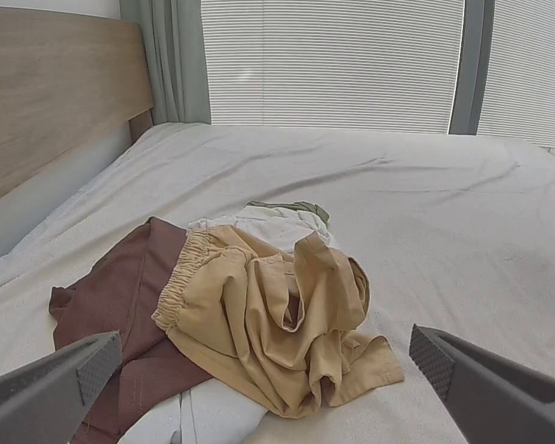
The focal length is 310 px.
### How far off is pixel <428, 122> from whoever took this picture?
150.8 centimeters

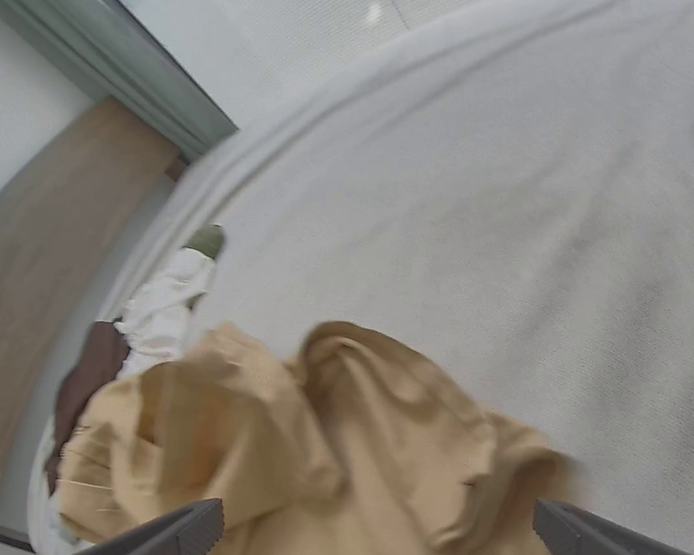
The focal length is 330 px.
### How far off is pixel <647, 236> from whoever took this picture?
16.3 centimeters

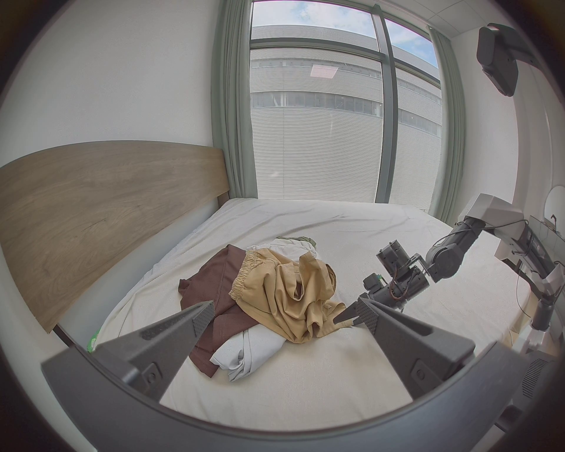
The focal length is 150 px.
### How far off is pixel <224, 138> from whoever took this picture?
117.8 centimeters

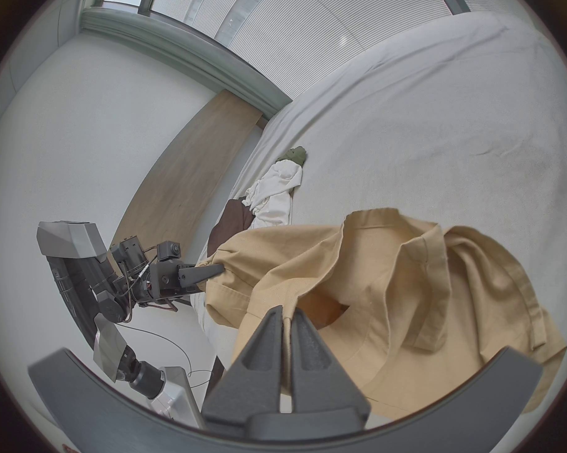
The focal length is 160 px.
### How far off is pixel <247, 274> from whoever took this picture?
20.9 centimeters

